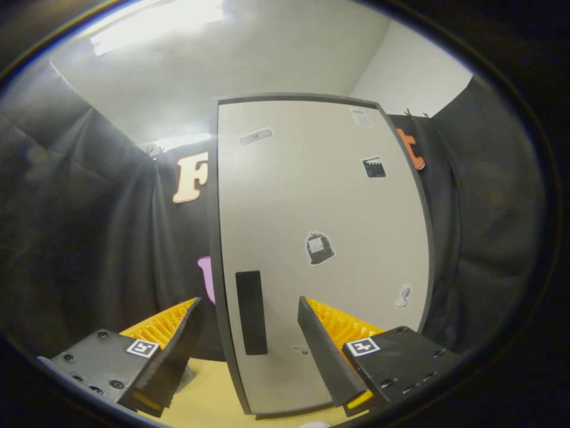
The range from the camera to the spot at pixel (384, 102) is 43.7in.
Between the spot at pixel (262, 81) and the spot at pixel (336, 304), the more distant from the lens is the spot at pixel (262, 81).
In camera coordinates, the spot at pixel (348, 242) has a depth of 10.2in.
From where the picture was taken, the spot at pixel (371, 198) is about 11.1in away.
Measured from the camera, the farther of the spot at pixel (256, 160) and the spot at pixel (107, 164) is the spot at pixel (107, 164).
